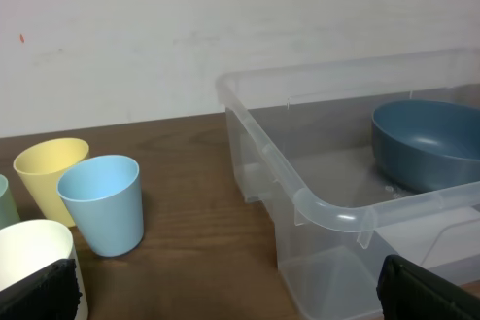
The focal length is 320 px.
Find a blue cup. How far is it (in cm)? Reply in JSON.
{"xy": [115, 179], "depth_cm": 33.3}
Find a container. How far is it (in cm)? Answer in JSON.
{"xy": [348, 218], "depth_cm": 16.5}
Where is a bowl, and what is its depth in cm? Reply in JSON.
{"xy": [445, 145], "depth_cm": 41.7}
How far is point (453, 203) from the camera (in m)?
0.17
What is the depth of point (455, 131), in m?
0.41
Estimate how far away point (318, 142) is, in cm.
44.9
